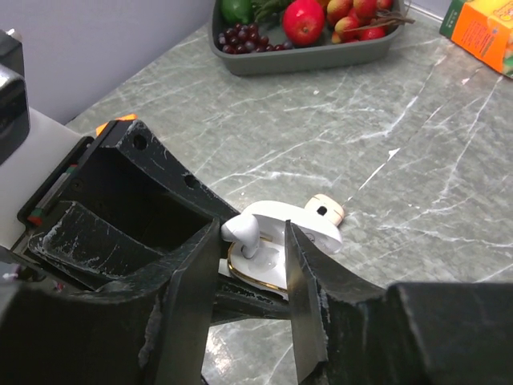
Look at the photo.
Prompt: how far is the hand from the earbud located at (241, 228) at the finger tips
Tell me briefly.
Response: It's 0.005 metres.

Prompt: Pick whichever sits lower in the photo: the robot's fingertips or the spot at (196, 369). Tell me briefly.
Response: The spot at (196, 369) is lower in the photo.

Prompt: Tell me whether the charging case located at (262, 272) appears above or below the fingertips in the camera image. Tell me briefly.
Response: In the camera image, the charging case located at (262, 272) is below the fingertips.

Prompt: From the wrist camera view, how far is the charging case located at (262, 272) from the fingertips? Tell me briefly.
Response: Something like 0.022 metres.

